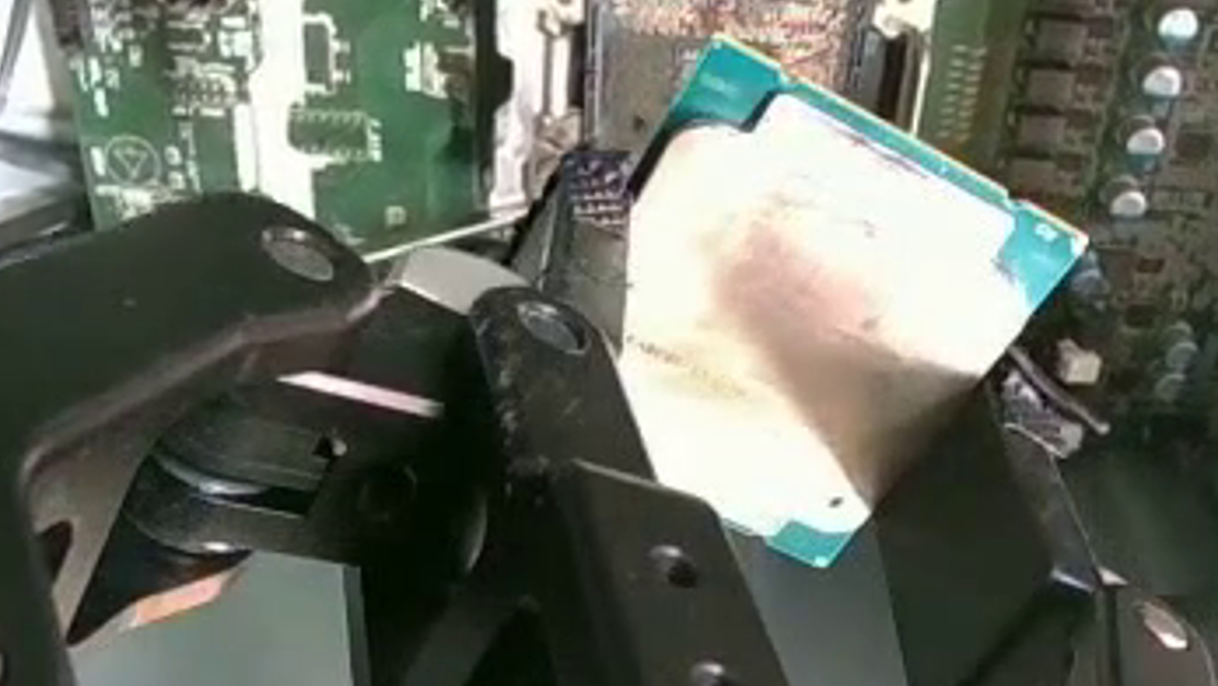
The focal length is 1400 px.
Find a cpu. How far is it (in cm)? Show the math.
Location: (820, 344)
Endpoints: (629, 223), (950, 402)
Span in pixels = √((950 − 629)² + (402 − 223)²) = 368 px
Actual span ≈ 3.9 cm
Distance = focal length × actual span ÷ span in pixels = 1400 × 3.9 ÷ 368 = 14.8 cm
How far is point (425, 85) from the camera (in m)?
0.301
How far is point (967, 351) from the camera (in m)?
0.145
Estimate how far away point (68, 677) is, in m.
0.064
